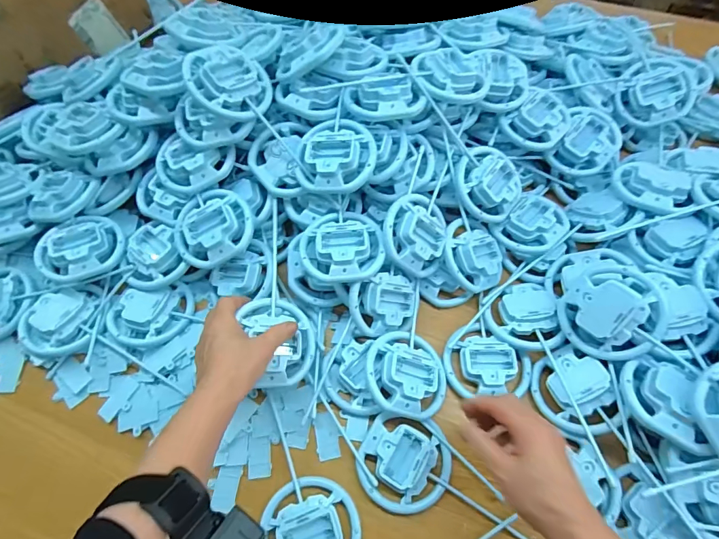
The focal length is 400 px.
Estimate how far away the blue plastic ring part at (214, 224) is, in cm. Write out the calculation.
Endpoints: (213, 189), (213, 269)
Actual size ≈ 10.3 cm
Size in pixels = 269 − 189 = 80 px
Depth = focal length × actual size ÷ size in pixels = 400 × 10.3 ÷ 80 = 51.5 cm
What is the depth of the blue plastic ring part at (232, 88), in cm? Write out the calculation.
Endpoints: (184, 83), (271, 83)
Actual size ≈ 10.6 cm
Size in pixels = 271 − 184 = 87 px
Depth = focal length × actual size ÷ size in pixels = 400 × 10.6 ÷ 87 = 48.7 cm
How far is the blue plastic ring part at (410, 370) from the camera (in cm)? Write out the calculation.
Endpoints: (405, 331), (405, 417)
Actual size ≈ 10.0 cm
Size in pixels = 417 − 331 = 86 px
Depth = focal length × actual size ÷ size in pixels = 400 × 10.0 ÷ 86 = 46.5 cm
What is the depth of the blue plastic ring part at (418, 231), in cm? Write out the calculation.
Endpoints: (417, 193), (417, 279)
Actual size ≈ 10.7 cm
Size in pixels = 279 − 193 = 86 px
Depth = focal length × actual size ÷ size in pixels = 400 × 10.7 ÷ 86 = 49.8 cm
